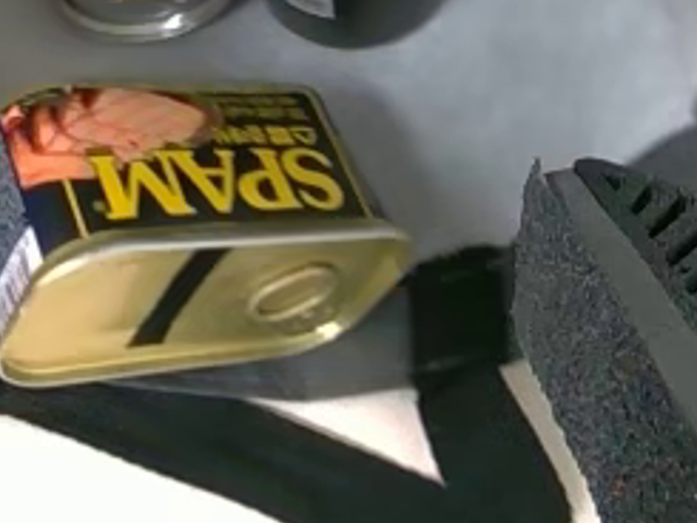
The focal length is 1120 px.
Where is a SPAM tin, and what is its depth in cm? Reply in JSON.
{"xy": [166, 228], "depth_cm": 23.8}
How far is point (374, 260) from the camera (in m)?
0.271
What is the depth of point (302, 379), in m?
0.292
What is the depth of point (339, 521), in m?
0.276
